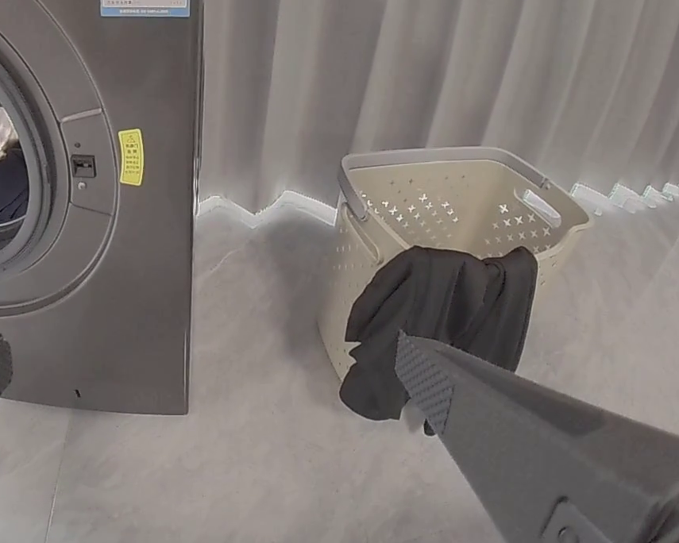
Is the point at <154, 46> or is the point at <235, 421> the farther one from the camera? Return JSON.
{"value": "point at <235, 421>"}

I'd like the distance from the camera to the point at <38, 454>. (in mm) Return JSON.
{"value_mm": 517}

camera to the point at <217, 484> distance pls
(in mm) Return JSON.
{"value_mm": 589}

How far do you reckon the point at <154, 46> is from the point at <38, 454>? (in mm) Return JSON.
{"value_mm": 617}

